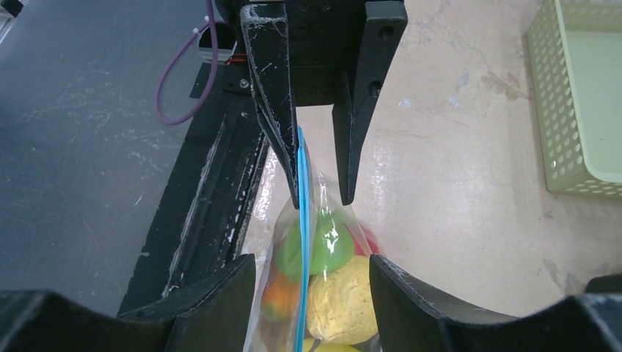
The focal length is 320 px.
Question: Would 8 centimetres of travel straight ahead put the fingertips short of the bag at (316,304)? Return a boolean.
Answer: False

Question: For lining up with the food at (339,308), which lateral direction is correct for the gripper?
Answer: right

